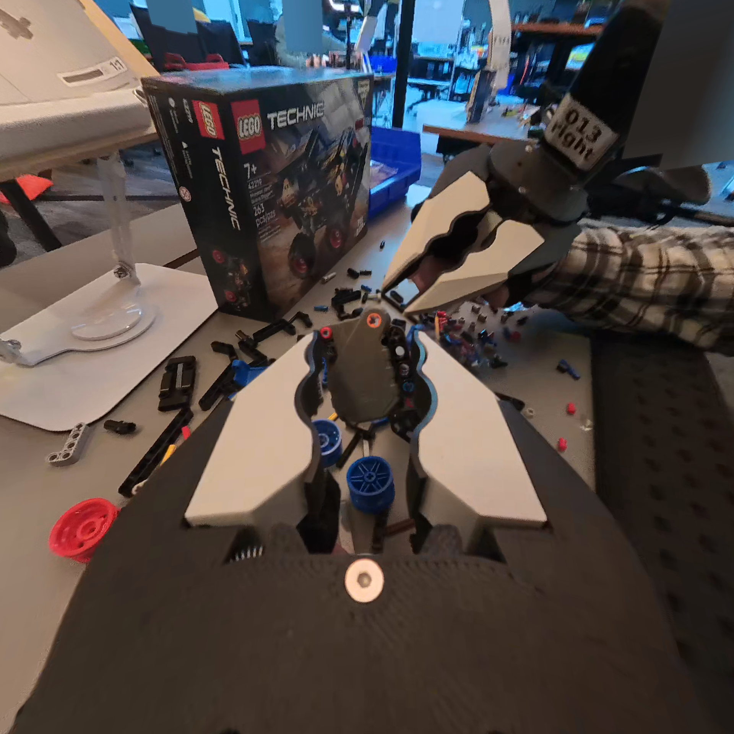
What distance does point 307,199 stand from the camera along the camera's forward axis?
0.316 meters

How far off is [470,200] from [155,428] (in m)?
0.278

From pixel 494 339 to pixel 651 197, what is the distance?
399 millimetres

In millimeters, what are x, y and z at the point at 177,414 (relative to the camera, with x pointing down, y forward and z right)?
(38, 242, -149)

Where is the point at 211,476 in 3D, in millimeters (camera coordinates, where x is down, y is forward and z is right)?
(25, 70, -35)

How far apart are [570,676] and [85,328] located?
1.333ft

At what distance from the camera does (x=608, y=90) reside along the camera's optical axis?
161 millimetres

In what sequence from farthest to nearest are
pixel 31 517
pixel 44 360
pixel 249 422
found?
pixel 44 360 > pixel 31 517 > pixel 249 422

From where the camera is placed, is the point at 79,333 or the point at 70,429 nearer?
the point at 70,429

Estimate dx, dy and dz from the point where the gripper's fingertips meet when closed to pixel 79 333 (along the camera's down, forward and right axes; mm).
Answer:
(-17, 143, -276)

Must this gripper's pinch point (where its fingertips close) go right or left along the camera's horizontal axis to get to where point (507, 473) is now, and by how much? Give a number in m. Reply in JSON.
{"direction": "right", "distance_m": 0.032}

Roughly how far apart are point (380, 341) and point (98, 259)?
480mm

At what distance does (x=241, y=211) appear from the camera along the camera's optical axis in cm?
25.1

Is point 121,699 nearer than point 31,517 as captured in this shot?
Yes

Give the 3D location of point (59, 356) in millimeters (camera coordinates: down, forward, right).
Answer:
(-10, 285, -284)

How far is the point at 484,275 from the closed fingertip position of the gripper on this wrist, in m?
0.077

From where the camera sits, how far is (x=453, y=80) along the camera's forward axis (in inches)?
168.55

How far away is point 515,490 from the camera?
0.219ft

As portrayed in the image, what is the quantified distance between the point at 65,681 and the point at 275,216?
302 millimetres

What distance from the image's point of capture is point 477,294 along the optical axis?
177 millimetres

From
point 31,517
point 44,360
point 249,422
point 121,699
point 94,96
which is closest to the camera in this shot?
point 121,699

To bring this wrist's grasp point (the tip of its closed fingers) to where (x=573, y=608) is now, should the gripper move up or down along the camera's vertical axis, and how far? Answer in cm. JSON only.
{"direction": "down", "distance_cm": 5.4}

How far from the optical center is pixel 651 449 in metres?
0.226

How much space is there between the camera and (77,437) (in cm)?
22.4

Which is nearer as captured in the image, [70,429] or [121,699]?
[121,699]

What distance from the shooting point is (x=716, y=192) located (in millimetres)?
3029

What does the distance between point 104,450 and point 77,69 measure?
0.282 metres
